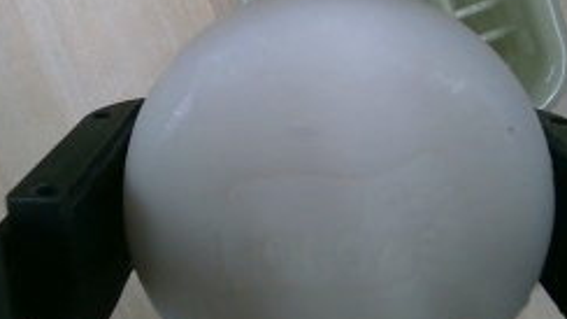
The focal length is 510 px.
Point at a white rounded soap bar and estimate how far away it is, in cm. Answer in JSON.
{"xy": [338, 171], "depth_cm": 6.5}
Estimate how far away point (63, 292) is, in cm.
6.7
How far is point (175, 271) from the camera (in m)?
0.073
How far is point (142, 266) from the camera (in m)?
0.076
